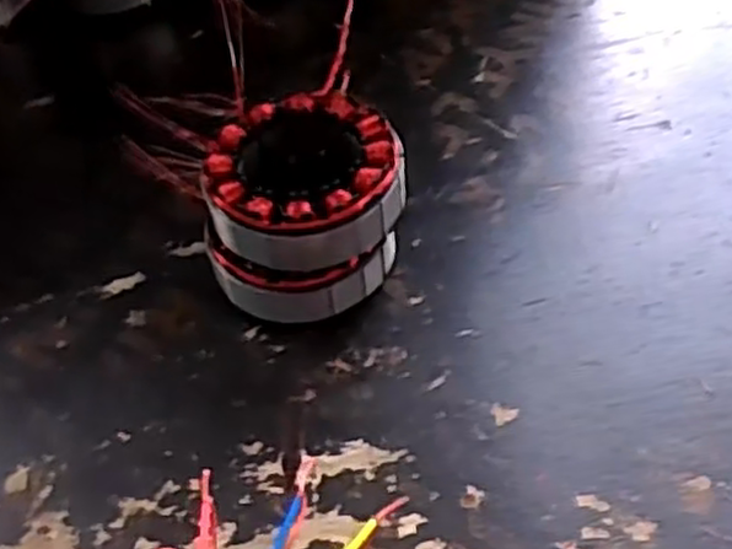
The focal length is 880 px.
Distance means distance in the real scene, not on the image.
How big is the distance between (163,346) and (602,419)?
0.659 feet

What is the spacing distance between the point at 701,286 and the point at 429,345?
12.7 centimetres

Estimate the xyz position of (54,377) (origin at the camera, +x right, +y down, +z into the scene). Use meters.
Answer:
(-0.144, 0.048, 0.407)

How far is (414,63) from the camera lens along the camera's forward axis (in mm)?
541

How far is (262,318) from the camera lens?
16.42 inches

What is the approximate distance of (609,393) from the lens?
380mm

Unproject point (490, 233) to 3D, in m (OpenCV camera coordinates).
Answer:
(0.063, -0.021, 0.449)

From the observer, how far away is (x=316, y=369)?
0.402 meters

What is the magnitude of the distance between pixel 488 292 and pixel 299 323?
0.091 m

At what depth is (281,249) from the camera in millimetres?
377

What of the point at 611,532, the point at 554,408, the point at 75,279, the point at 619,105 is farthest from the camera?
the point at 619,105

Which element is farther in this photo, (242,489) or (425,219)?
(425,219)

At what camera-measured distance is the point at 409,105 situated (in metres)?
0.514

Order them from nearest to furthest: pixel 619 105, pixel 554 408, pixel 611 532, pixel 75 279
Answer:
1. pixel 611 532
2. pixel 554 408
3. pixel 75 279
4. pixel 619 105

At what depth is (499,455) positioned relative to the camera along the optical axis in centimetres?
36.7

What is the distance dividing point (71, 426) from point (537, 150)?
0.278 meters

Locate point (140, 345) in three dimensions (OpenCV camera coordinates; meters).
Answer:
(-0.107, 0.034, 0.417)

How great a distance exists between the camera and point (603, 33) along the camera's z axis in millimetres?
545

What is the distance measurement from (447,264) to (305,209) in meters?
0.102

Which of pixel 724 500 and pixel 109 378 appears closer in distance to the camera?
pixel 724 500

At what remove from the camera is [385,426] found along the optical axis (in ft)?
1.247

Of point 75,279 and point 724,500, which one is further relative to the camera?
point 75,279

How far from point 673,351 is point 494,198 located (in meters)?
0.127
